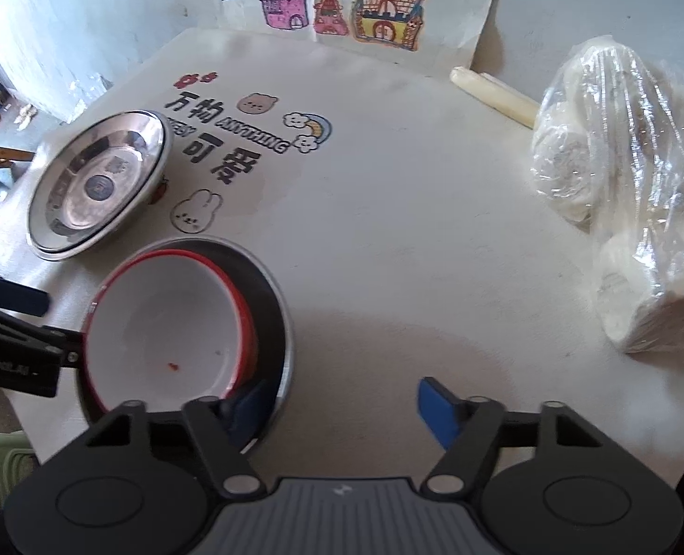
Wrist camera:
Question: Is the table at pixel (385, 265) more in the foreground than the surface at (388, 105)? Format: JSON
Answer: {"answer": true}

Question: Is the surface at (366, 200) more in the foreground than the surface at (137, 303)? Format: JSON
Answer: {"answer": false}

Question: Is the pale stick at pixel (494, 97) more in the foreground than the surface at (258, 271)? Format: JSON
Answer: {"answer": false}

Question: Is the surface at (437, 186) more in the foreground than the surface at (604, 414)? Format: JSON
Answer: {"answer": false}

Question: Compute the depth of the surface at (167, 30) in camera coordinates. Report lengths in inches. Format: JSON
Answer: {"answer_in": 18.1}

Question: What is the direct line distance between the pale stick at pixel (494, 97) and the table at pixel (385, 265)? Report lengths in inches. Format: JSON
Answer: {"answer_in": 8.1}

